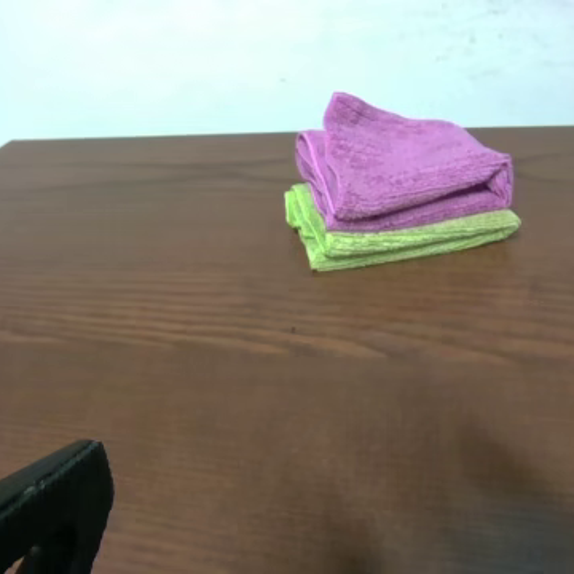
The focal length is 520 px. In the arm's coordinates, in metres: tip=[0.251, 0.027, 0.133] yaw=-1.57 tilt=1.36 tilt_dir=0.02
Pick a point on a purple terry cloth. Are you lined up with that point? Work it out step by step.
Purple terry cloth: pixel (401, 174)
Going straight down, the gripper lands: below the picture
Offset right in the picture ≈ 0.034 m
Offset up in the picture ≈ 0.285 m
Picture right, in the arm's axes = (cos(yaw), sin(yaw)) = (cos(-1.57), sin(-1.57)) = (0.001, -1.000)
Picture up, in the arm's axes = (-sin(yaw), cos(yaw)) = (1.000, 0.001)
Move = offset right · picture right + offset up · picture up = 0.034 · (0.001, -1.000) + 0.285 · (1.000, 0.001) = (0.285, -0.034) m
New position = tip + move = (0.251, 0.027) + (0.285, -0.034) = (0.536, -0.007) m
Length of the move = √(0.285² + (-0.034)²) = 0.287 m
Lined up (within 0.02 m)? 0.287 ≥ 0.02, so no
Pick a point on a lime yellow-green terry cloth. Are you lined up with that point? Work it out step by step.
Lime yellow-green terry cloth: pixel (342, 249)
Going straight down, the gripper lands: below the picture
Offset right in the picture ≈ -0.011 m
Offset up in the picture ≈ 0.254 m
Picture right, in the arm's axes = (cos(yaw), sin(yaw)) = (cos(-1.57), sin(-1.57)) = (0.001, -1.000)
Picture up, in the arm's axes = (-sin(yaw), cos(yaw)) = (1.000, 0.001)
Move = offset right · picture right + offset up · picture up = -0.011 · (0.001, -1.000) + 0.254 · (1.000, 0.001) = (0.254, 0.011) m
New position = tip + move = (0.251, 0.027) + (0.254, 0.011) = (0.505, 0.038) m
Length of the move = √(0.254² + 0.011²) = 0.254 m
Lined up (within 0.02 m)? 0.254 ≥ 0.02, so no
